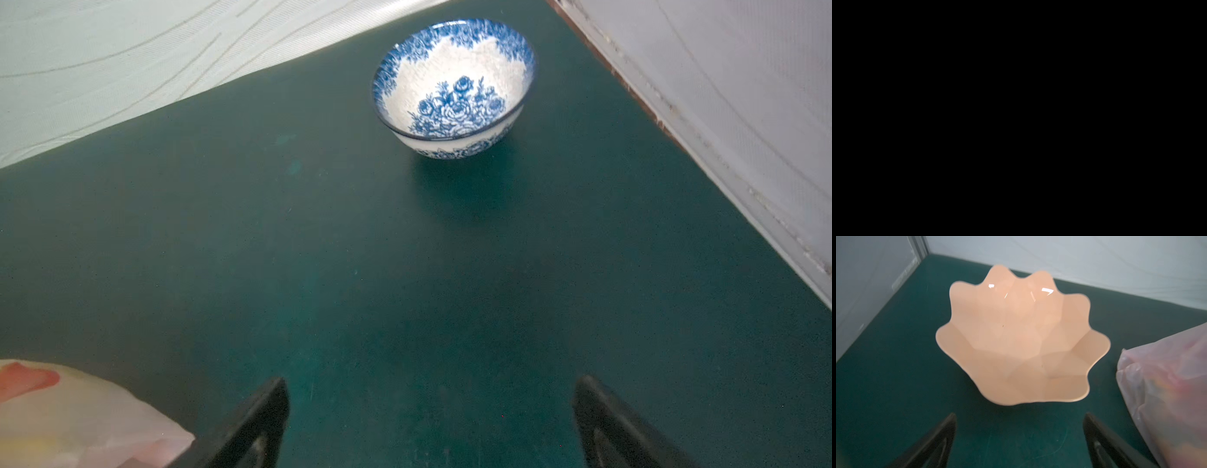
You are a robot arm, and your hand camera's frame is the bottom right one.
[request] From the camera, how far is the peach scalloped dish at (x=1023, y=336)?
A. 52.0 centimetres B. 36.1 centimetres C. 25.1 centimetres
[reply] C
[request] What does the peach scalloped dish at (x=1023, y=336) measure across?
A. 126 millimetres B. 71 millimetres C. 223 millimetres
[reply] C
